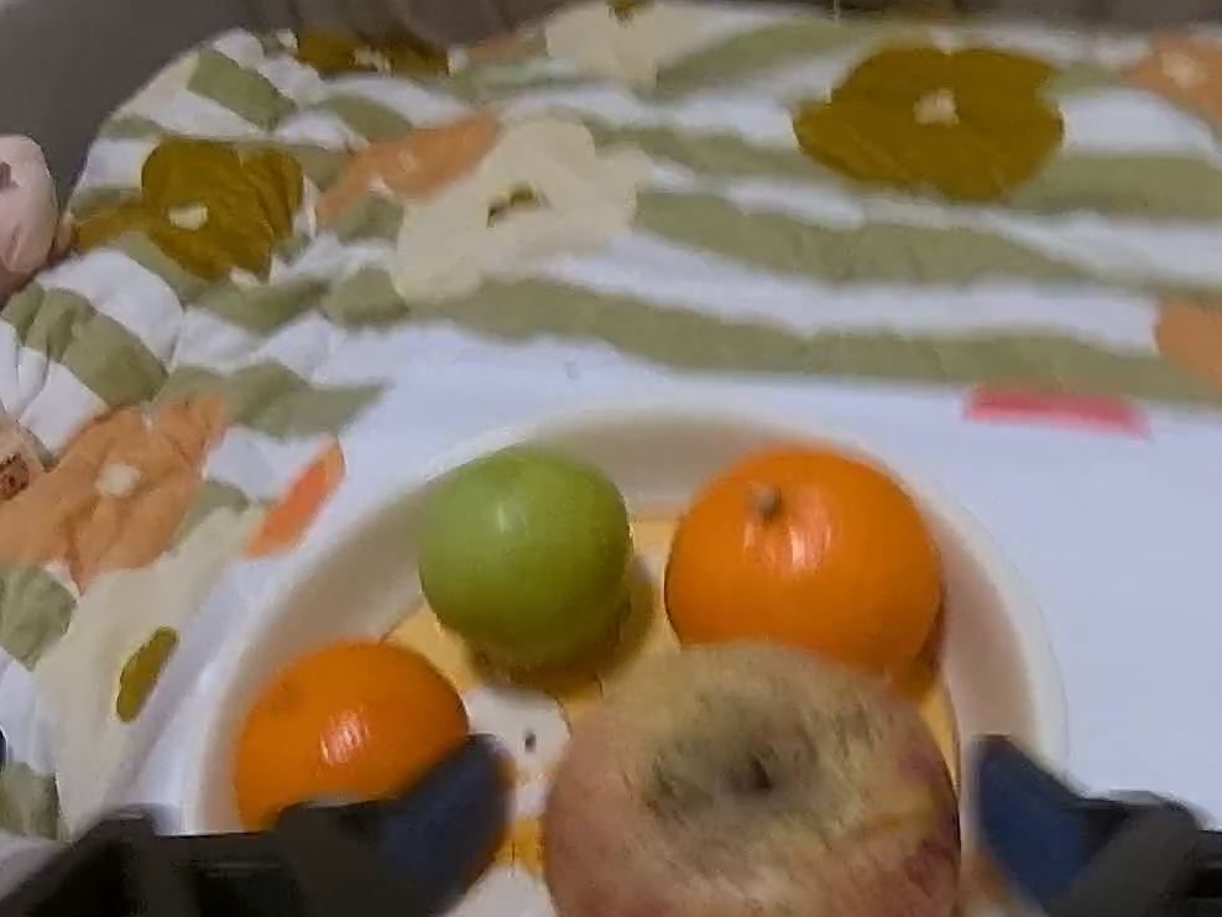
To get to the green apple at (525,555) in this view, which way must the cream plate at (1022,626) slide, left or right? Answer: left
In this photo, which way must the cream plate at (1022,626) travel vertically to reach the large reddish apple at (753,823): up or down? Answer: down
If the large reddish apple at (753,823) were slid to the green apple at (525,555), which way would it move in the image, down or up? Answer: up
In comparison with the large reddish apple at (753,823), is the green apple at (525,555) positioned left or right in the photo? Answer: left
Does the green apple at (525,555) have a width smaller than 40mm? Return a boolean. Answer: False
